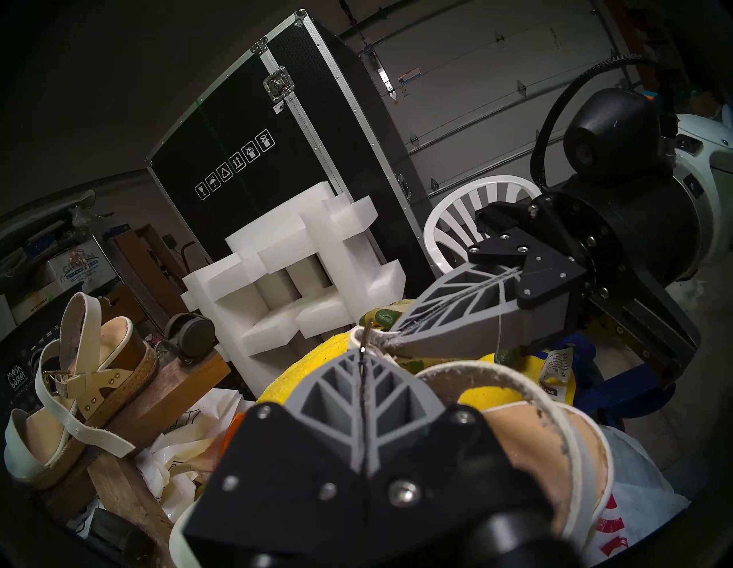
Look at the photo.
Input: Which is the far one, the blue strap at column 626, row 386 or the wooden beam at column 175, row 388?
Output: the wooden beam
